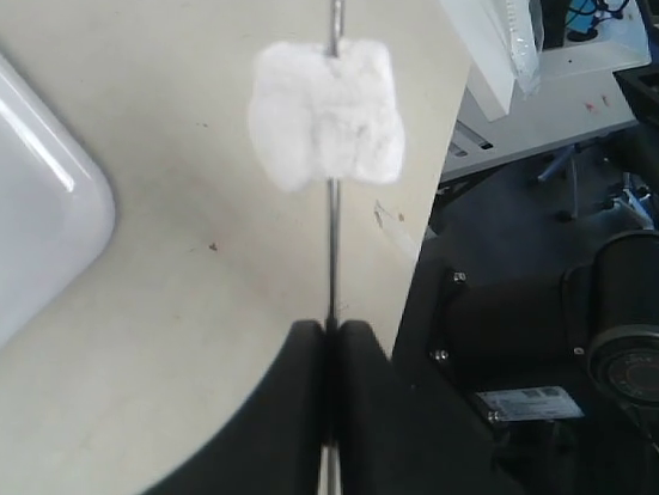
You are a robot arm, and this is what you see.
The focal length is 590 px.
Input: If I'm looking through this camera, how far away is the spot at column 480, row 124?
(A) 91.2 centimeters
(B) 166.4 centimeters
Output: B
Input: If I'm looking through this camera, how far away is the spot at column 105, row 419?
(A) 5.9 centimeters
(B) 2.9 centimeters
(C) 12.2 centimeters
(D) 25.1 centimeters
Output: D
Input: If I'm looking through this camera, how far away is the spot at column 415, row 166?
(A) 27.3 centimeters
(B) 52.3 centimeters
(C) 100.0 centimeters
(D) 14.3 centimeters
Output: B
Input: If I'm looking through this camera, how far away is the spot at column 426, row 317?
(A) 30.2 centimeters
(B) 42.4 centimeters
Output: B
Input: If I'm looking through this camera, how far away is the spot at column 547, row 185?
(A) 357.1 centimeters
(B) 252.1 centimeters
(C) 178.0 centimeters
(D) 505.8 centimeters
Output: A
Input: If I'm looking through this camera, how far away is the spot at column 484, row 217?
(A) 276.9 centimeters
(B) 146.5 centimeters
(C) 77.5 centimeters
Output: A
